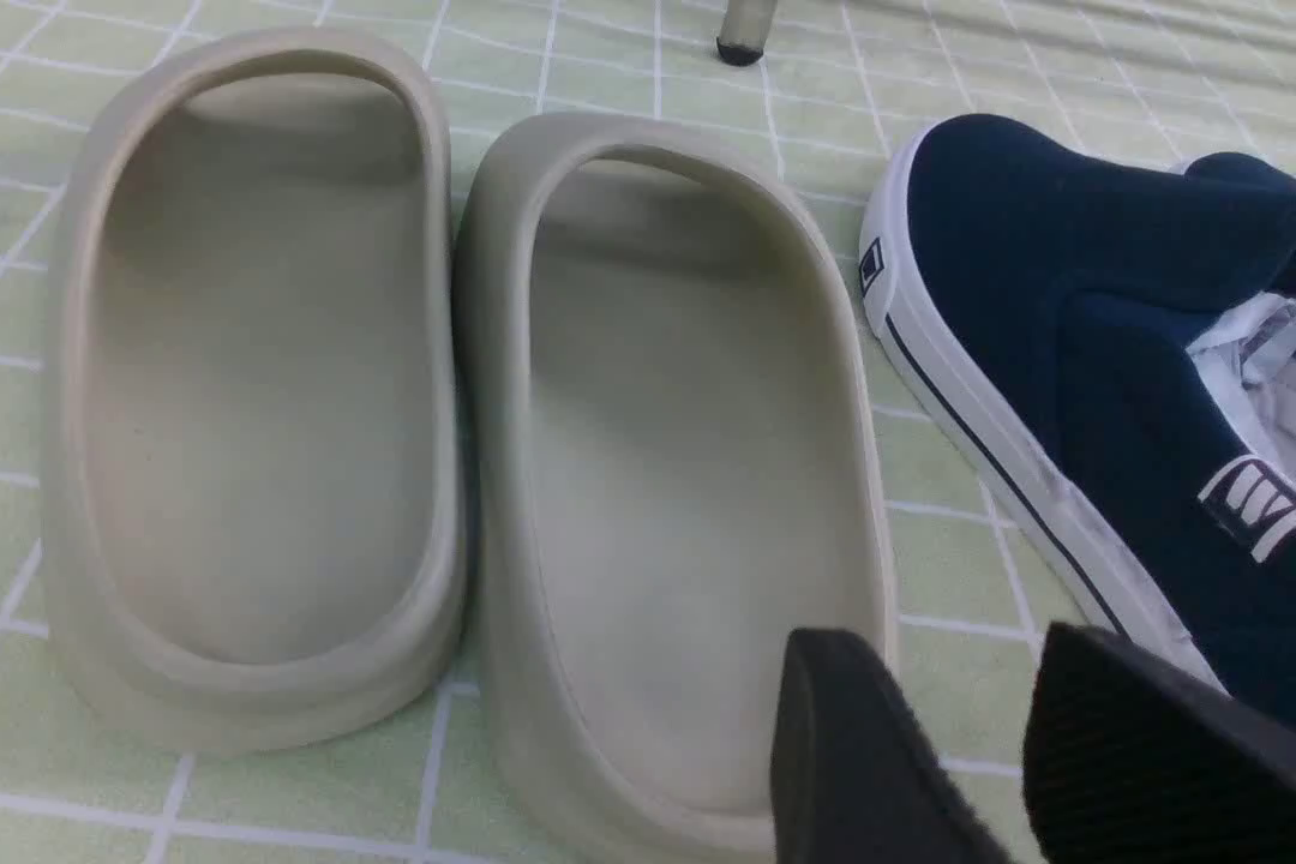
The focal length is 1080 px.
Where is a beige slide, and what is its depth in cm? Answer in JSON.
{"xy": [253, 526], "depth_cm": 23.7}
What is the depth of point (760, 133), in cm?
44.1
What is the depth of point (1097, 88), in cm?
52.8
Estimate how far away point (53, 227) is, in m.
0.328
